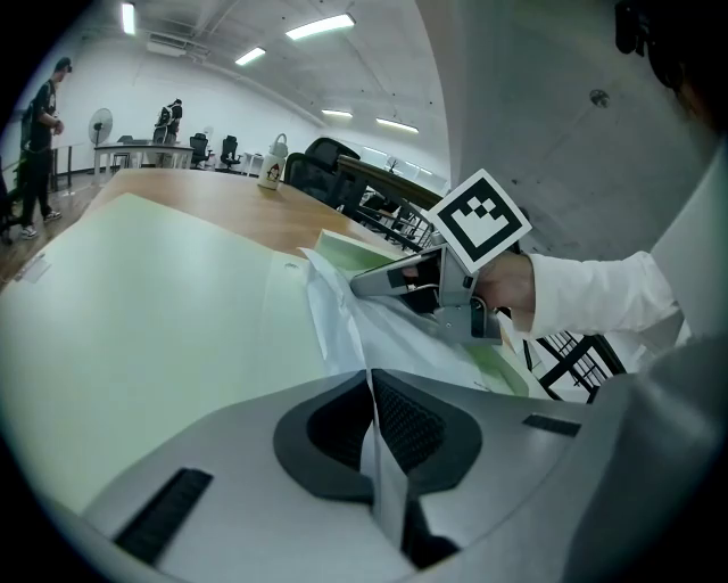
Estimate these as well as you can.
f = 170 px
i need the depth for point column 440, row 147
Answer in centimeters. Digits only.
357
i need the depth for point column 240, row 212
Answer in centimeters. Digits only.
29
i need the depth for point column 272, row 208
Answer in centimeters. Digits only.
39
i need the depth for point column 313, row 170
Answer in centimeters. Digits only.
86
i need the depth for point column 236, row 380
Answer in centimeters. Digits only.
9
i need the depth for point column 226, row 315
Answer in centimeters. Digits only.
12
